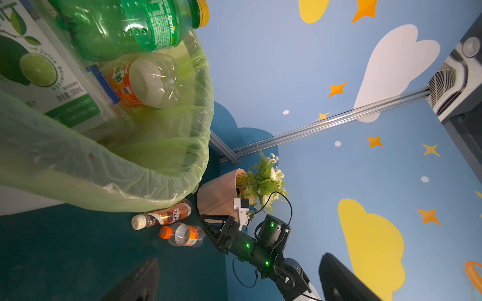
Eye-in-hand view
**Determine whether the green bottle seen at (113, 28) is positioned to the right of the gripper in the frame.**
no

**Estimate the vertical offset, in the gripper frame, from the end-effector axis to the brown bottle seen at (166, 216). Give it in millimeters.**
223 mm down

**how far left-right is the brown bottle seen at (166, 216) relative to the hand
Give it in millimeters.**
180 mm left

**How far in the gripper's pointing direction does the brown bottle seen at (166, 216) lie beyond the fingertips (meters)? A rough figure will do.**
around 0.27 m

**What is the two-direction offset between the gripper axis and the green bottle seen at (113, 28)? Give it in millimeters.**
116 mm left and 123 mm up

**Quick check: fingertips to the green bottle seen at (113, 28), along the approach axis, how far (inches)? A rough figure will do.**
around 5 in

